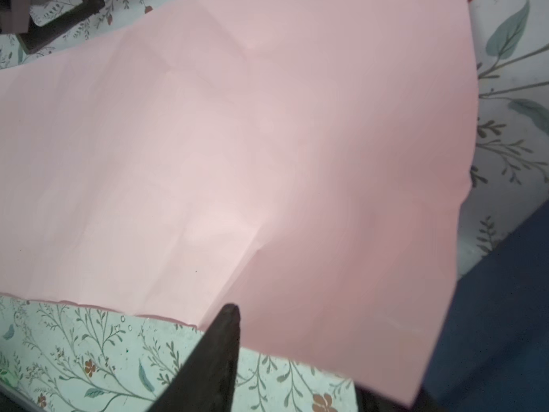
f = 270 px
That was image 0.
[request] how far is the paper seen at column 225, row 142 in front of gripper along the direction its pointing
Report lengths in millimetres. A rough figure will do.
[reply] 140mm.
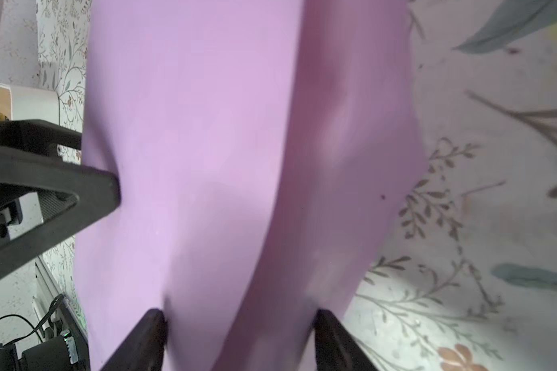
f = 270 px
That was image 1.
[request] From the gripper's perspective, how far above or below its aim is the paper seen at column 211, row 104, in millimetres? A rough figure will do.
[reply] Up: 72mm.
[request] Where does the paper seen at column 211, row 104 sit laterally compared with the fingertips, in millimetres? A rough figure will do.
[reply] Left: 6mm.
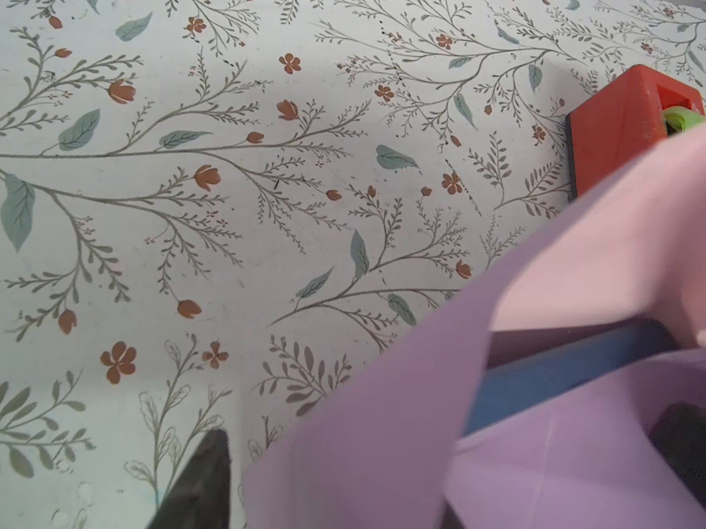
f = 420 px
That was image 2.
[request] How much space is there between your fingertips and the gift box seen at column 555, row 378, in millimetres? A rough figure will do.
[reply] 72mm.
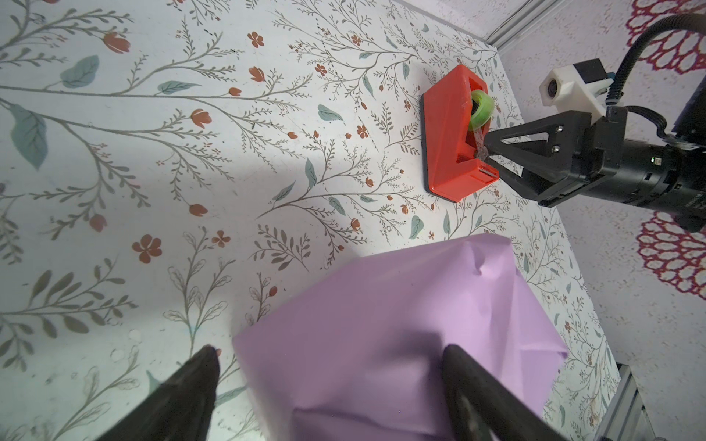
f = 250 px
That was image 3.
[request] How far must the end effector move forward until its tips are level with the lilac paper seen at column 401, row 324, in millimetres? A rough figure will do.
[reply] 7mm.
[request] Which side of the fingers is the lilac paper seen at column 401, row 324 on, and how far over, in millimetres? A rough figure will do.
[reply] Right: 28mm.
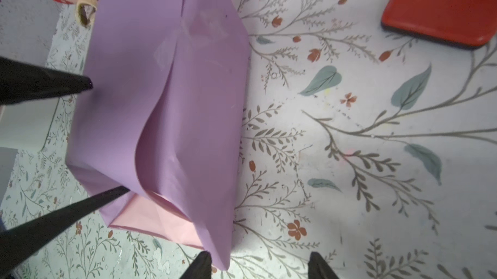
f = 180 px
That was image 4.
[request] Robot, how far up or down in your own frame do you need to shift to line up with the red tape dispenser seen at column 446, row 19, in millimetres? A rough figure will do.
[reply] Up: 108mm.
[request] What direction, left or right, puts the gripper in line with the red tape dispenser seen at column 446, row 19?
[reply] Right.
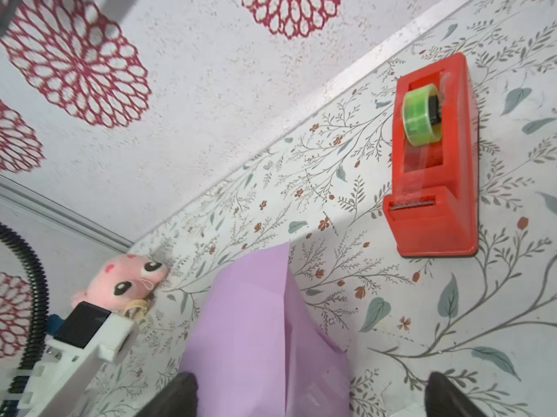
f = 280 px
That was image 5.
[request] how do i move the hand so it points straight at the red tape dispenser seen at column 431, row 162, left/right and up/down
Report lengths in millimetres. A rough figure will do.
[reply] Right: 98mm, up: 34mm.
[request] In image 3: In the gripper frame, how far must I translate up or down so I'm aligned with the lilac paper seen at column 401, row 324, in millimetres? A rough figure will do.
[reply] Up: 9mm.
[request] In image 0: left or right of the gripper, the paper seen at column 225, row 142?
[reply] Left.
